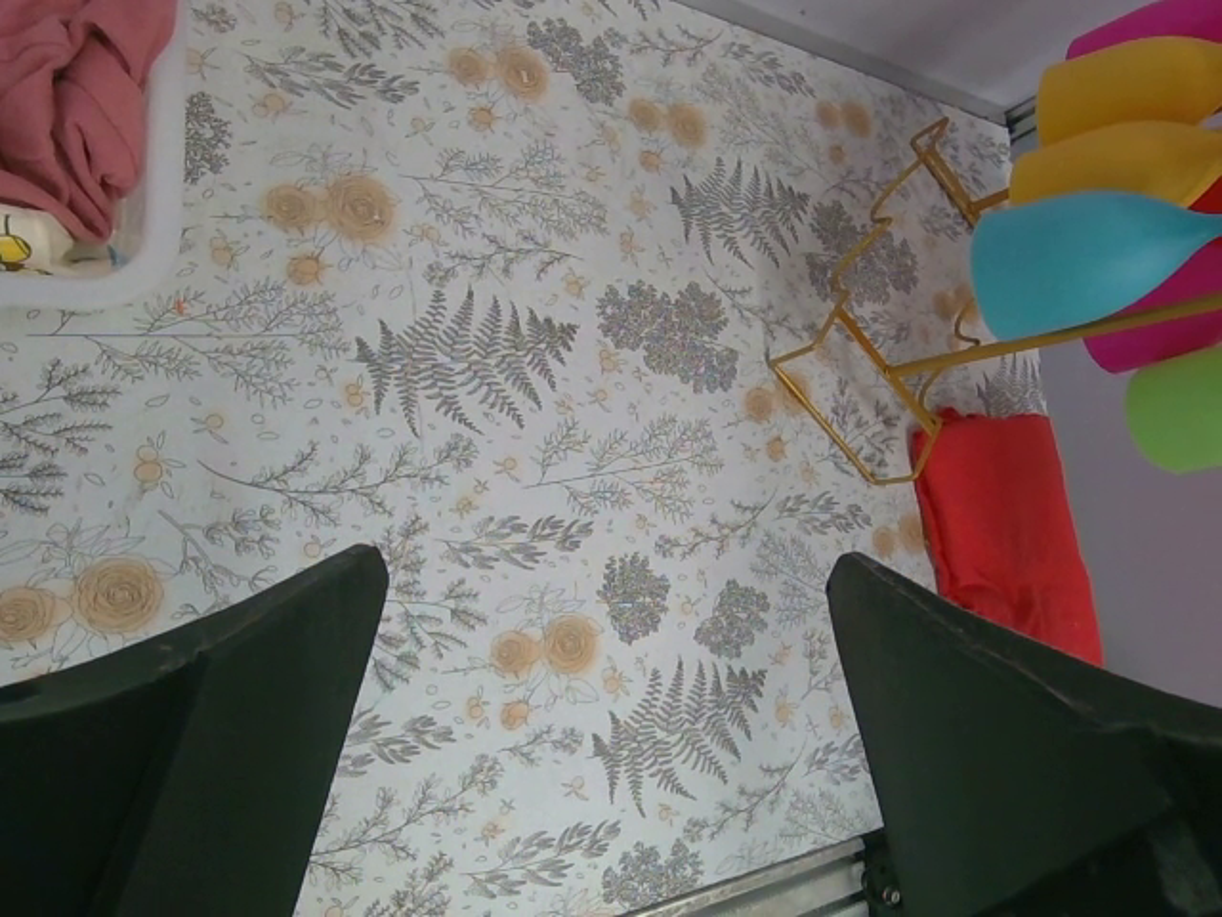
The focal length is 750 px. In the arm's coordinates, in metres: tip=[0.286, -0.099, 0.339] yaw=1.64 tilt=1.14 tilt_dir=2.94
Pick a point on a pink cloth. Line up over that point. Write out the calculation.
Pink cloth: pixel (79, 58)
Where the gripper would land: (318, 591)
Error right in the image ~ -0.129 m
Error up in the image ~ 0.213 m
Image right, in the arm's axes = (cos(yaw), sin(yaw)) = (cos(1.64), sin(1.64)) = (-0.069, 0.998)
Image up, in the arm's axes = (-sin(yaw), cos(yaw)) = (-0.998, -0.069)
Move = error right * image right + error up * image up = -0.129 * (-0.069, 0.998) + 0.213 * (-0.998, -0.069) = (-0.204, -0.143) m
New position = tip + move = (0.286, -0.099) + (-0.204, -0.143) = (0.082, -0.242) m
Distance to move = sqrt((-0.204)**2 + (-0.143)**2) = 0.249 m
Lined up already (within 0.02 m)? 0.249 >= 0.02, so no
